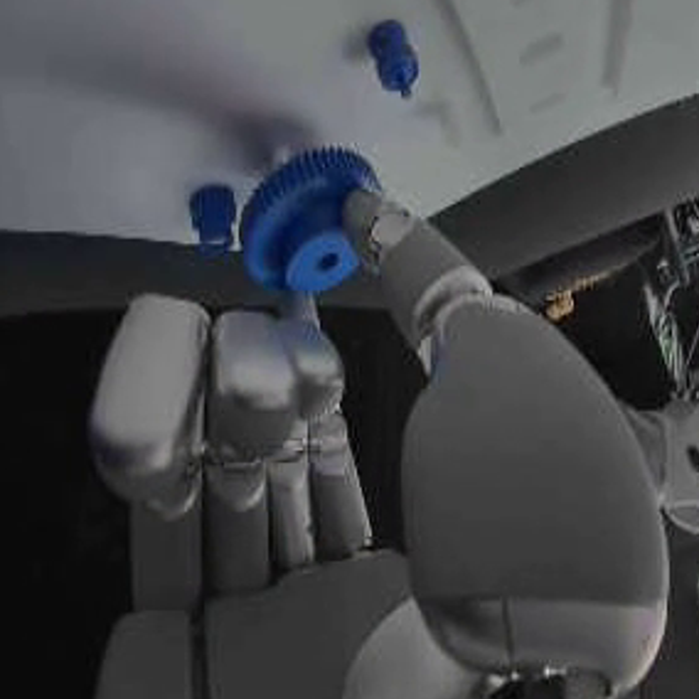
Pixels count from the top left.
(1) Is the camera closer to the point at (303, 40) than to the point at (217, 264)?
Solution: Yep.
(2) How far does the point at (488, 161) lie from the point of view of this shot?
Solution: About 181 mm.
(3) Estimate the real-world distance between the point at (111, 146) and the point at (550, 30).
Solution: About 161 mm.
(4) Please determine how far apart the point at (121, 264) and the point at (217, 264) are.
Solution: About 70 mm.
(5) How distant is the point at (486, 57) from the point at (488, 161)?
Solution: About 91 mm.
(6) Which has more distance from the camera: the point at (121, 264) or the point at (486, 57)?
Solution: The point at (121, 264).
